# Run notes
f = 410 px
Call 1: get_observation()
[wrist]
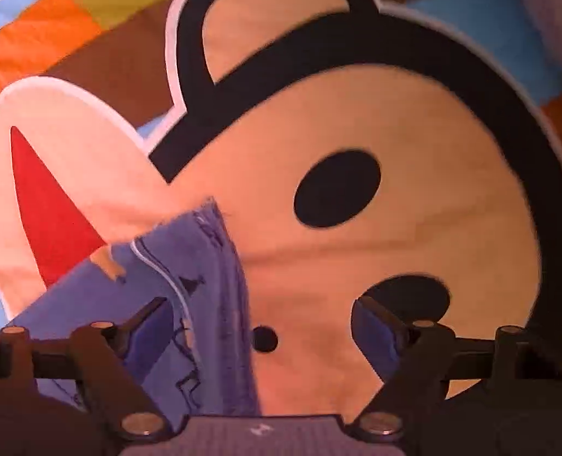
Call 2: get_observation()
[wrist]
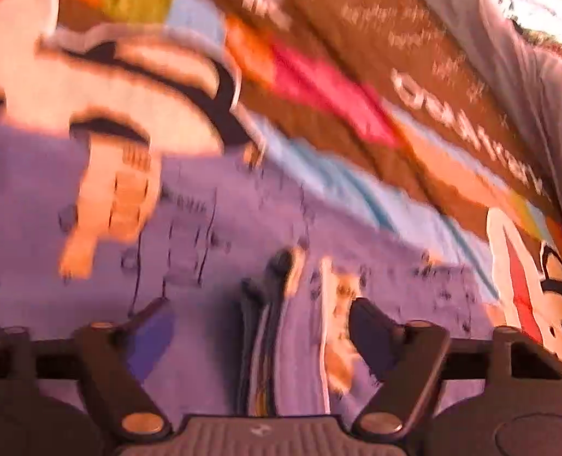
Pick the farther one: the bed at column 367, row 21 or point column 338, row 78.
the bed at column 367, row 21
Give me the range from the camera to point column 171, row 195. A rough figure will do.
206 millimeters
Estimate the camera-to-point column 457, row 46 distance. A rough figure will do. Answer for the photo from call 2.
881 millimeters
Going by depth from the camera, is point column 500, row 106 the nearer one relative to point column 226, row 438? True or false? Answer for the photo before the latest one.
false
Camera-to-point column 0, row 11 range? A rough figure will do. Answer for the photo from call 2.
199 millimeters
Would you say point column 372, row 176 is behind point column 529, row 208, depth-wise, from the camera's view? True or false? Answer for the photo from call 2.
false
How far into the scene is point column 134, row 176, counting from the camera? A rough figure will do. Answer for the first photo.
190 millimeters
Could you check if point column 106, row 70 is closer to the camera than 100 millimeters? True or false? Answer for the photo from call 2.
false
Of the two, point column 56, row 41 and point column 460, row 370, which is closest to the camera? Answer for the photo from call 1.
point column 460, row 370
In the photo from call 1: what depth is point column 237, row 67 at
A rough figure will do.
188 millimeters
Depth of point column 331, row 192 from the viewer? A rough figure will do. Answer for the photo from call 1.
187 millimeters
